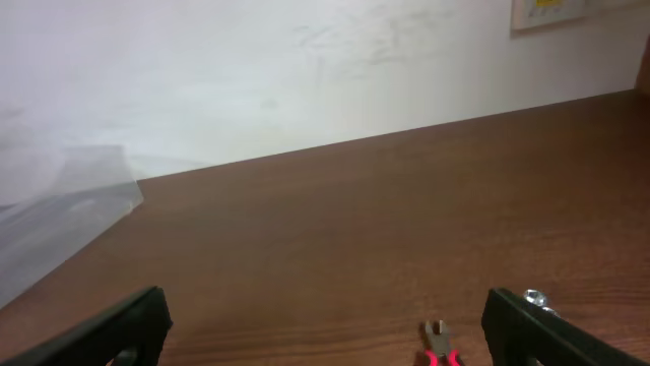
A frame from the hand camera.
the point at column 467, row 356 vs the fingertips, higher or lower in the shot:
lower
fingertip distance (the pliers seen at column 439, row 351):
0.196 m
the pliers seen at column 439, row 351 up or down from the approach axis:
down
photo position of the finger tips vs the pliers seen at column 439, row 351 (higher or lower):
higher
